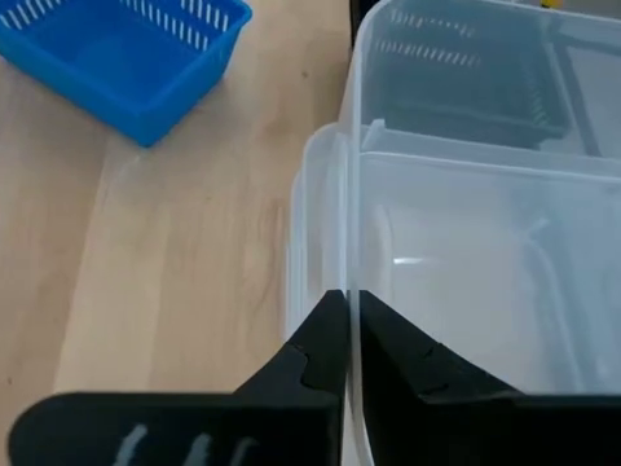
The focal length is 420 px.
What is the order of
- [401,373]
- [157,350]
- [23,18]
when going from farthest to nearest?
[23,18], [157,350], [401,373]

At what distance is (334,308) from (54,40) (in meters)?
0.31

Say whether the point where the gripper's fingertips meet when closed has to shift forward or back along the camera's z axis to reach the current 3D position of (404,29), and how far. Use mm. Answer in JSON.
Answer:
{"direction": "forward", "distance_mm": 59}

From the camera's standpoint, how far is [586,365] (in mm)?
238

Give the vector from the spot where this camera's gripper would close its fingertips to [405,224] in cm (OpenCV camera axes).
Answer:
(4.4, -2.4, 12.5)

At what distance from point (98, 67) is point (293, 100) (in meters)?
0.14

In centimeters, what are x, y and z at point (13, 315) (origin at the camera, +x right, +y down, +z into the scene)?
(-15.6, 4.3, 21.6)

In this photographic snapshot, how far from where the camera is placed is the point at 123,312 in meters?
0.23

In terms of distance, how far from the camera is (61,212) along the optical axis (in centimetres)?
24.4

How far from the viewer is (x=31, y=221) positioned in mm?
238

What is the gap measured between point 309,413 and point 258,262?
0.23m

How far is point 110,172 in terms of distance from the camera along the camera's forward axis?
262 mm

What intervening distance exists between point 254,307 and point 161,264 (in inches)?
2.37

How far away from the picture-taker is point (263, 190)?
0.918 feet

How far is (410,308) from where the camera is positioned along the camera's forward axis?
0.23 meters

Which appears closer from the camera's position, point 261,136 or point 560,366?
point 560,366

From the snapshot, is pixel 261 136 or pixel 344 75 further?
pixel 344 75

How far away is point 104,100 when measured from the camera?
234 mm

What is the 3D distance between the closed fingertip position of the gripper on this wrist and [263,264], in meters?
0.15

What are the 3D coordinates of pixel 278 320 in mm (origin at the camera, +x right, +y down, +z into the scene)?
(-19, 51, 246)

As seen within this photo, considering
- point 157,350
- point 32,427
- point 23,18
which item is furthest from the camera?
point 23,18

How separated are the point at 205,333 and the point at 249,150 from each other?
12.8cm

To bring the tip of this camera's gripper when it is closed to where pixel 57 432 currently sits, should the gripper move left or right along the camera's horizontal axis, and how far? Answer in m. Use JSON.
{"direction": "left", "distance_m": 0.031}

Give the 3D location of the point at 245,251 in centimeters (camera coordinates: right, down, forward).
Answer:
(-4.1, 1.2, 25.9)

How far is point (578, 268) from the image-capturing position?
0.25 meters

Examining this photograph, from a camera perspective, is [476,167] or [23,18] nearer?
[476,167]

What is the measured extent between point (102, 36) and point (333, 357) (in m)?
0.33
